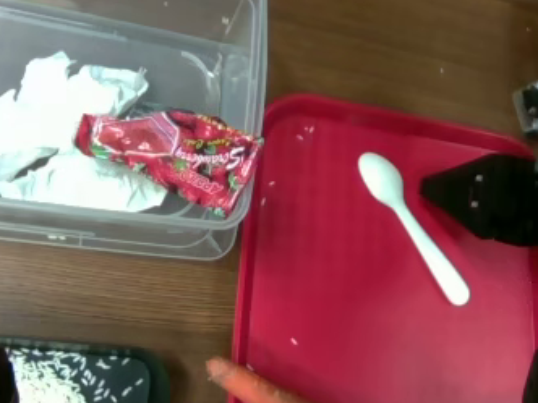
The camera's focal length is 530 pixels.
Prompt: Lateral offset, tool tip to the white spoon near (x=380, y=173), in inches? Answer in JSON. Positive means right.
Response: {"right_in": 3.7}

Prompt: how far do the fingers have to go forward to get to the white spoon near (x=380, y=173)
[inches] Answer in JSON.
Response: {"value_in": 14.2}

